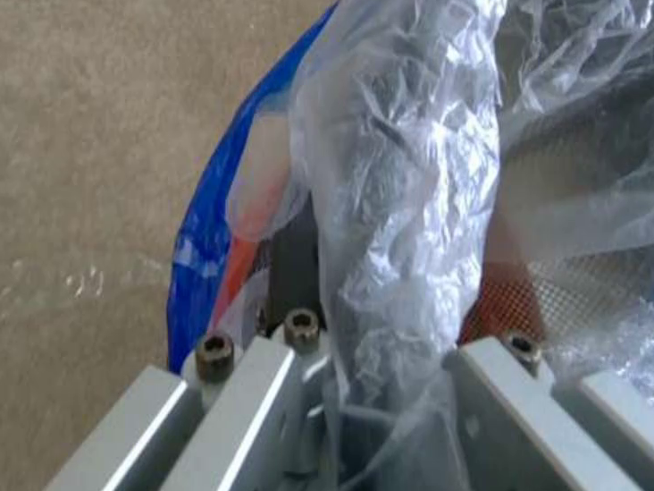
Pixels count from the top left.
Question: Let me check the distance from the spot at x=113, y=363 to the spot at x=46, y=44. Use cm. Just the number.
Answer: 29.2

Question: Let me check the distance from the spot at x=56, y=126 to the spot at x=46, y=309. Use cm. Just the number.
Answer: 15.8

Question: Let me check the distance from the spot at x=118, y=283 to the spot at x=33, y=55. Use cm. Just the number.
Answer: 22.4

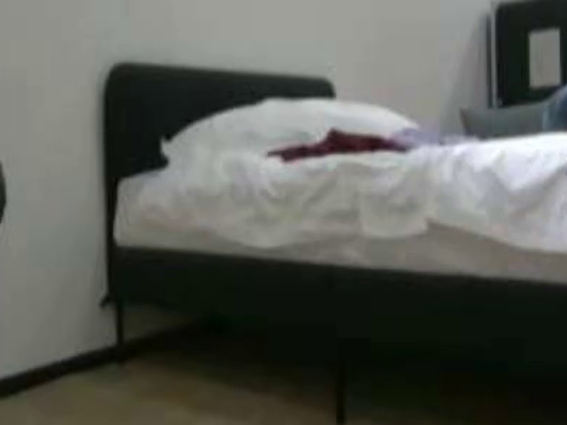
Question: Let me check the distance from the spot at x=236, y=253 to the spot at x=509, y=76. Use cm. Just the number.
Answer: 357.8

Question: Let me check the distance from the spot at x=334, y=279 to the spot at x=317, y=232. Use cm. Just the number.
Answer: 11.0

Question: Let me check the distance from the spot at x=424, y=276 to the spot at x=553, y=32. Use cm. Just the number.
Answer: 367.3

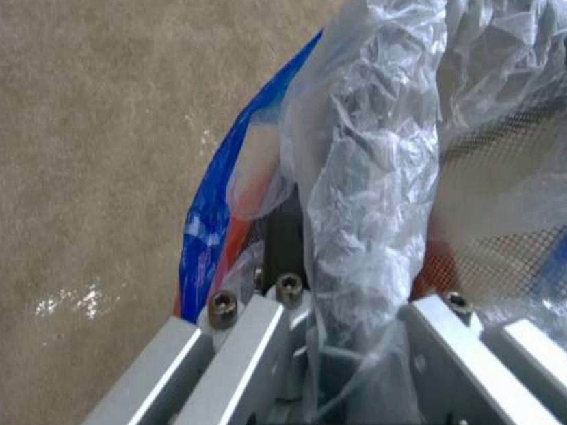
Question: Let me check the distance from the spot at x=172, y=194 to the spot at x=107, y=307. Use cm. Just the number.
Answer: 15.4

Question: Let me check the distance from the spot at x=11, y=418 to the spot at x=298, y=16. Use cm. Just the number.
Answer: 77.6

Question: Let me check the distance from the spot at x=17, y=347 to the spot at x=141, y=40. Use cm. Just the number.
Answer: 40.3

